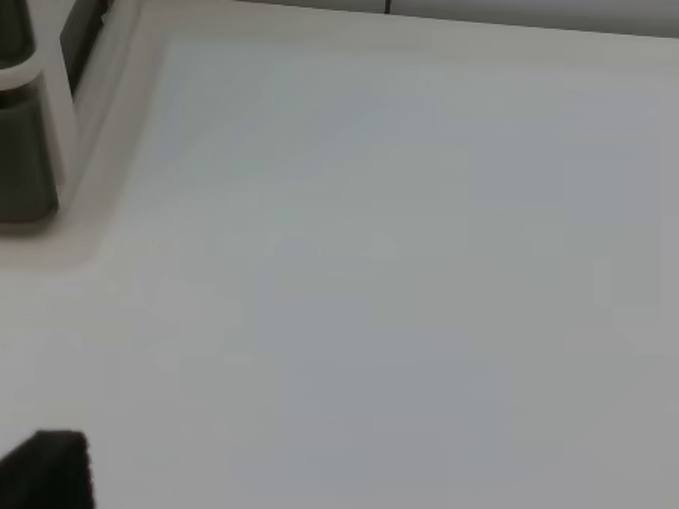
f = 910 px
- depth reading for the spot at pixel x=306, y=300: 0.520 m
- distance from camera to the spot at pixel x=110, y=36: 0.642 m
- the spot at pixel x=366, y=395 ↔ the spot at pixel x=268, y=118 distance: 0.223 m
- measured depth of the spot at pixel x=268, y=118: 0.619 m
